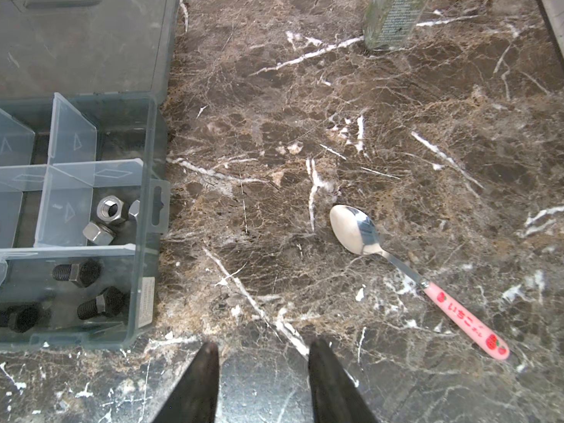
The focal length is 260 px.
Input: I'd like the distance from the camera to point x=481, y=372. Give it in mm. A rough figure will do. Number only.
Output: 230
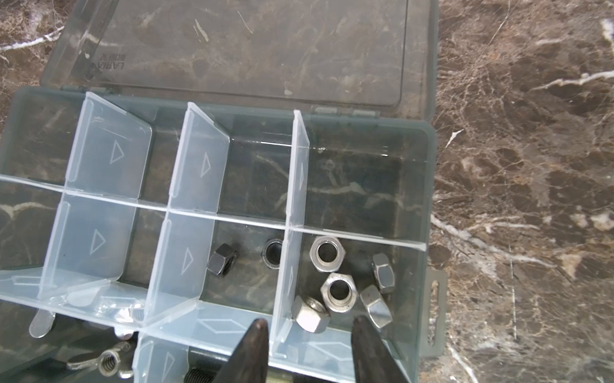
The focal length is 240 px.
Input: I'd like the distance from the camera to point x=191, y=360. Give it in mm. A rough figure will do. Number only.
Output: 180
